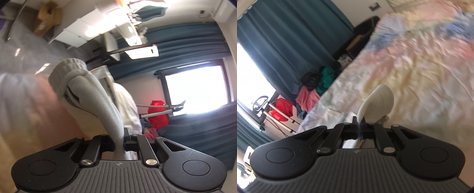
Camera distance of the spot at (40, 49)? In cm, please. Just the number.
77.5

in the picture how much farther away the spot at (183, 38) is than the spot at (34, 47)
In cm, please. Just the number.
75.5

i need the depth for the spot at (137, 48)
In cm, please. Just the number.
109.1

